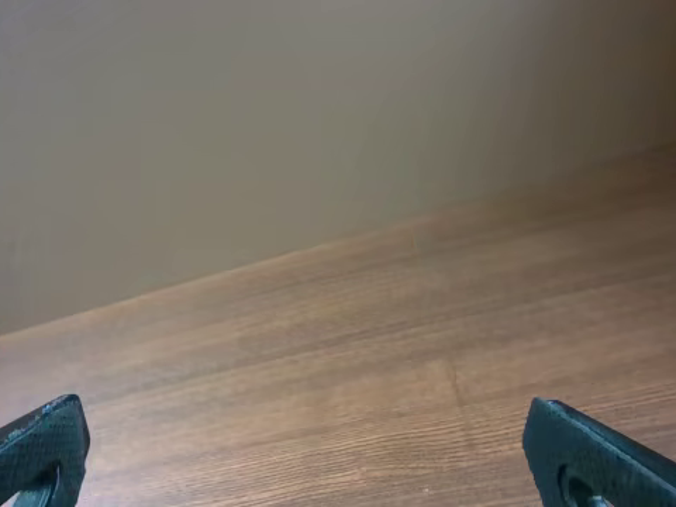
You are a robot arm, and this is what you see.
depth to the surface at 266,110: 54.2 cm
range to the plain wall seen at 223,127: 54.8 cm
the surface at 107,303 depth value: 65.4 cm
